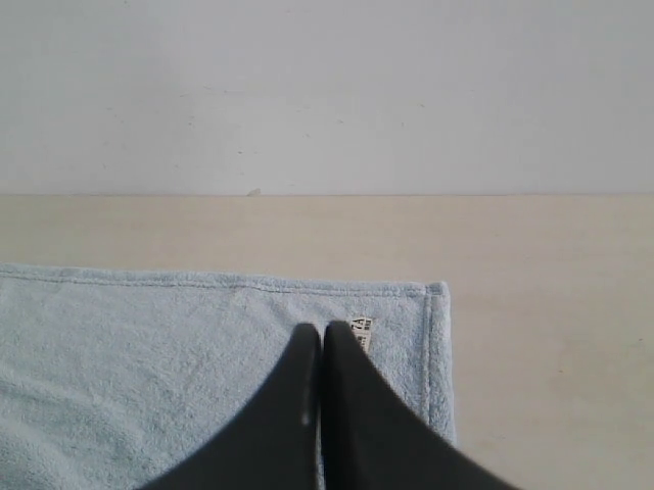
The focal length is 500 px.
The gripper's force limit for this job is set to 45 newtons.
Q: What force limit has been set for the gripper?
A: The gripper's force limit is set to 45 newtons.
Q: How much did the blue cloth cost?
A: I can't tell the cloth's price from a photo.
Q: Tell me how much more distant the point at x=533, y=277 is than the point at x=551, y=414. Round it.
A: Roughly 14 cm.
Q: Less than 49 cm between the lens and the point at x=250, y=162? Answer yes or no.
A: No
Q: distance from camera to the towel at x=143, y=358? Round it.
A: Around 42 cm.
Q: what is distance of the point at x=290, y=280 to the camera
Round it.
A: It's 51 cm away.
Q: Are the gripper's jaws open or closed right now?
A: Closed, or very nearly
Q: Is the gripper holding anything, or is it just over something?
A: Can't tell if it's gripping the cloth below
